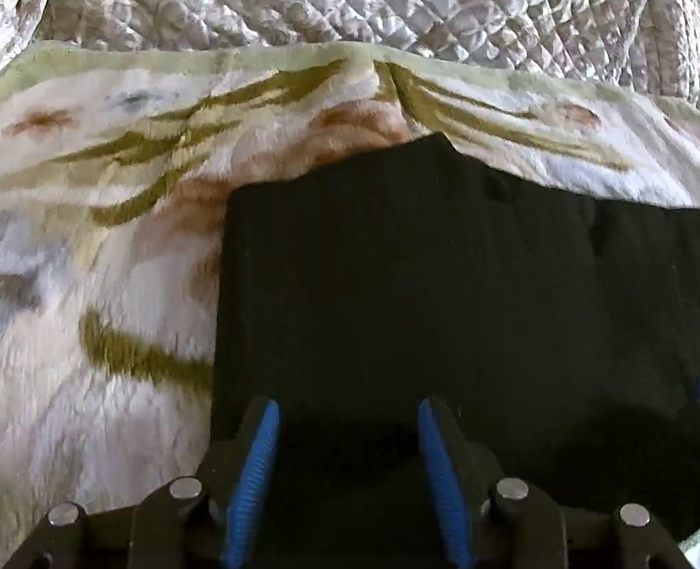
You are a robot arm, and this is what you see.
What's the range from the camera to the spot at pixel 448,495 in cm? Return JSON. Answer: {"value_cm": 8.3}
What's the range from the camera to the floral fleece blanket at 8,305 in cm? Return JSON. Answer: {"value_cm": 14.1}
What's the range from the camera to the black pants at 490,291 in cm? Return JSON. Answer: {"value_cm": 17.0}
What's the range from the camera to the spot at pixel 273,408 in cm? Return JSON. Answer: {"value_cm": 11.2}
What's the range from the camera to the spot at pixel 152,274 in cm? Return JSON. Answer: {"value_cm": 17.8}
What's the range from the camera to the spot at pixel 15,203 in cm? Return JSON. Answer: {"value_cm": 18.4}
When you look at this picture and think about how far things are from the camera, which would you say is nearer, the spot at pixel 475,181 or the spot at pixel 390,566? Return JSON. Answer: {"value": "spot at pixel 390,566"}
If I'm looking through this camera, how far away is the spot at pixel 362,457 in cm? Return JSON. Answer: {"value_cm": 11.9}
